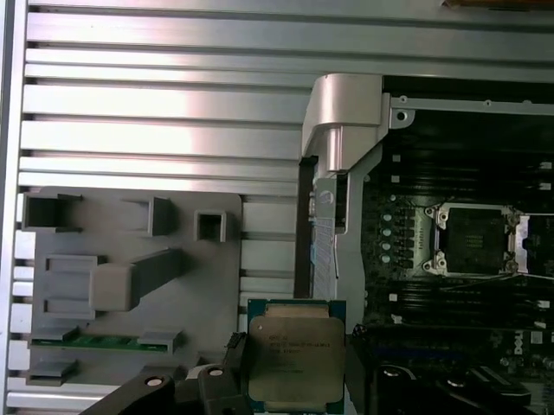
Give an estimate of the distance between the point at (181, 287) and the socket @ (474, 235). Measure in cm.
~30.6 centimeters
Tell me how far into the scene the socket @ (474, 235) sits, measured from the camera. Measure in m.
~0.344 meters
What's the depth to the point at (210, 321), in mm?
~361 millimeters
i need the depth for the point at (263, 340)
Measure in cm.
~15.3 centimeters
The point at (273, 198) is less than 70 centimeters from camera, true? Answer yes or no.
Yes
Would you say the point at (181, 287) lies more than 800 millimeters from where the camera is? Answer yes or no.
No
